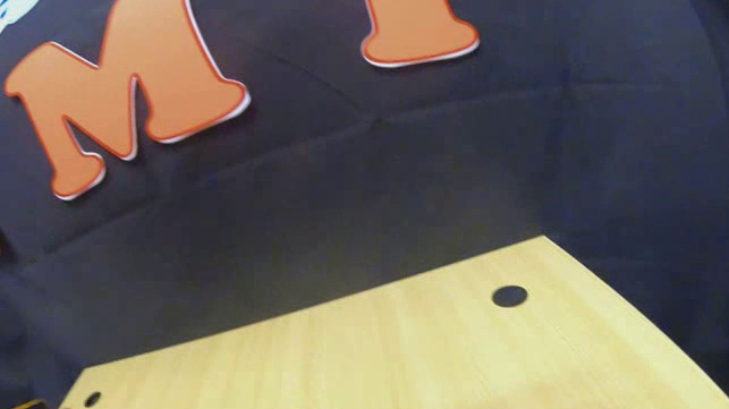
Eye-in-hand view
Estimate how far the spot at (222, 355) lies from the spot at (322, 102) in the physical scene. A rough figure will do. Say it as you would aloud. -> twenty inches
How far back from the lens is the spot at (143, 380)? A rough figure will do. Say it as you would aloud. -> twenty-two inches
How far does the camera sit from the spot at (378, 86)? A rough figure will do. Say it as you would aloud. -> nineteen inches
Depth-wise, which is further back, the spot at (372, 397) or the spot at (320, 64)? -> the spot at (320, 64)
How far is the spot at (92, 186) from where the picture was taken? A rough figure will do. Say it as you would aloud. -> nineteen inches
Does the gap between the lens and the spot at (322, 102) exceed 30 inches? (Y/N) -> N
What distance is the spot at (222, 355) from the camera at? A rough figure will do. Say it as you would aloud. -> twenty-two inches
